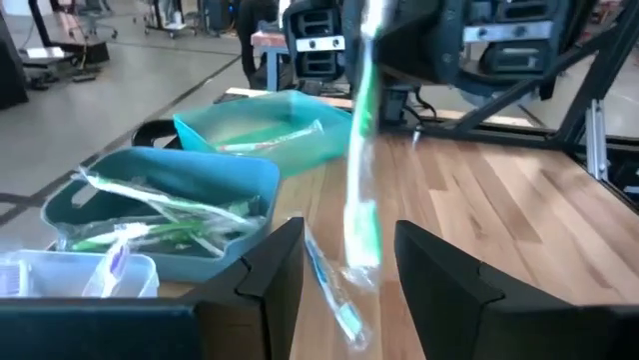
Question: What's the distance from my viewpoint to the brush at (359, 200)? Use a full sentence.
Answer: The estimated depth of the brush at (359, 200) from the camera is 15.5cm.

